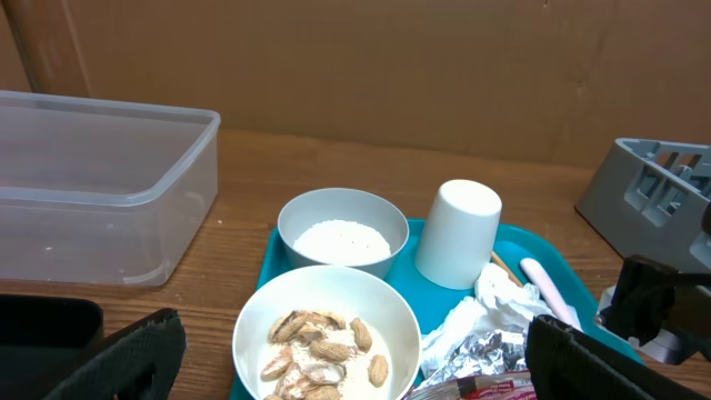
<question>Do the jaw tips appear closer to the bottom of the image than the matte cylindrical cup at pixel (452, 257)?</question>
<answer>Yes.</answer>
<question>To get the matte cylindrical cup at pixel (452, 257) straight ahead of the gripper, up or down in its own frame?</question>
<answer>Down.</answer>
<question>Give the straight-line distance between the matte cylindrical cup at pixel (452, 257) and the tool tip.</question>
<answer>~246 millimetres.</answer>
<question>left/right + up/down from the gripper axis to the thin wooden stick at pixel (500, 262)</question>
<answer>141 millimetres right; 138 millimetres down.</answer>
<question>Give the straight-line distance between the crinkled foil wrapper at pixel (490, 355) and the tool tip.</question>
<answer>~193 millimetres.</answer>
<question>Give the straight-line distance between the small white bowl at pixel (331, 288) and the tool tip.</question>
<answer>~191 millimetres.</answer>
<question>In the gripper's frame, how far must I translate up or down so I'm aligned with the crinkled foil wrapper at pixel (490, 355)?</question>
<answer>132 millimetres down.</answer>
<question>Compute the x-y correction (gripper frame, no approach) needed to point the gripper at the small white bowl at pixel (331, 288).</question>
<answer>19 millimetres left; 113 millimetres down.</answer>
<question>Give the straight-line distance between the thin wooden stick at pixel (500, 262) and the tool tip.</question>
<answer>~297 millimetres.</answer>
